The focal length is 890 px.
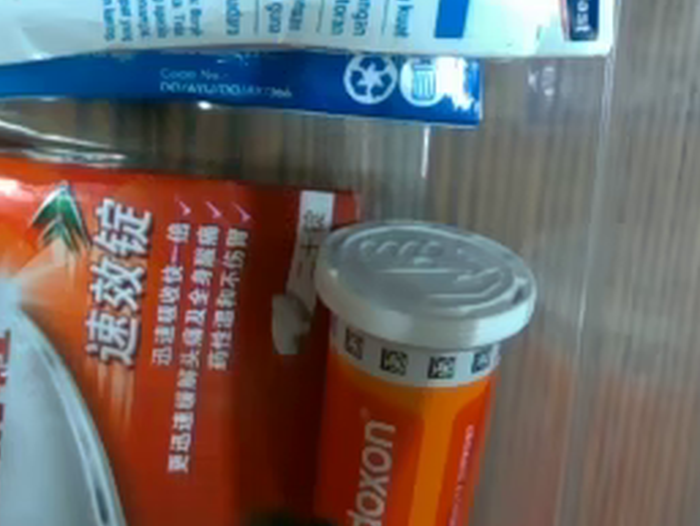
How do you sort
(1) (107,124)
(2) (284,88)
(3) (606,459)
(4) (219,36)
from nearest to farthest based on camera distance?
(4) (219,36)
(2) (284,88)
(1) (107,124)
(3) (606,459)

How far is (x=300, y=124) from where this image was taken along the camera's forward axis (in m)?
0.174

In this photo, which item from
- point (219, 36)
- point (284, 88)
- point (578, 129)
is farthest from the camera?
point (578, 129)

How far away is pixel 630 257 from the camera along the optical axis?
0.197m

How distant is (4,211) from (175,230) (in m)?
0.027

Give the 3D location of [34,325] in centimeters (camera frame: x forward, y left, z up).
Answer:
(14.3, 5.2, -1.0)

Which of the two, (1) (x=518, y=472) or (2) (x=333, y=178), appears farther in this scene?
(1) (x=518, y=472)

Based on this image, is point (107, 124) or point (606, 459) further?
point (606, 459)

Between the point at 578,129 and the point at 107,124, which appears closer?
the point at 107,124

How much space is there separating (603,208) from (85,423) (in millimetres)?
115

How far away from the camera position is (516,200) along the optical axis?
0.189 metres

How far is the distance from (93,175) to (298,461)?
2.43 inches

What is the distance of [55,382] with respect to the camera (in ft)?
0.480

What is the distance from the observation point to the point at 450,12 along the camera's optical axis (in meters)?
0.098

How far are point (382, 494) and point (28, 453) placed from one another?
6.0cm

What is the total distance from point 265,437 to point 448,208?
0.206 feet

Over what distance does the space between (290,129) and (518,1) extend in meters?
0.081

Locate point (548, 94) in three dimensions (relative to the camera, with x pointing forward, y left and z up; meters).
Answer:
(0.184, -0.040, 0.035)

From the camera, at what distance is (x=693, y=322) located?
20.3 cm

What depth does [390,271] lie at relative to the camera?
141 millimetres

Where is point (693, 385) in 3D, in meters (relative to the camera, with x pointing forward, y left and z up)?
(0.207, -0.077, -0.028)

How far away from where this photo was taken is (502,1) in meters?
0.099

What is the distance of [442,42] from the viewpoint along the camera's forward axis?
0.100 meters
